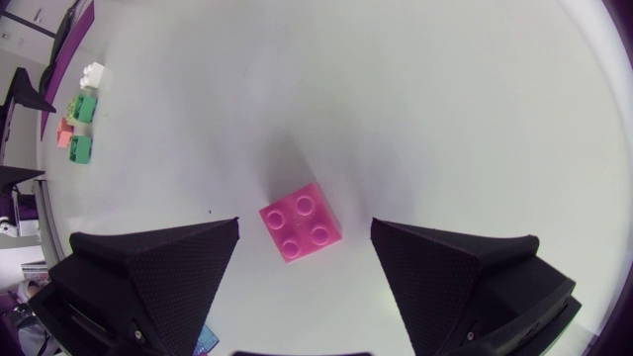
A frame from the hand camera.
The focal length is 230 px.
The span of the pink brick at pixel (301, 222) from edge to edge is 32 millimeters.
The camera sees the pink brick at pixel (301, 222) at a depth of 108 millimeters.
